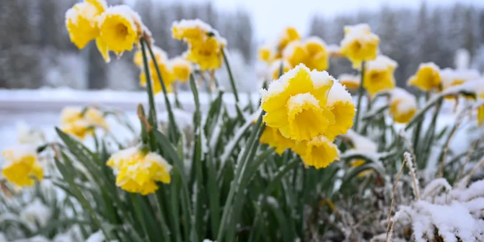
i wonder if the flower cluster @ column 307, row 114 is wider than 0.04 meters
yes
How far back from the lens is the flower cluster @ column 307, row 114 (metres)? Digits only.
0.366
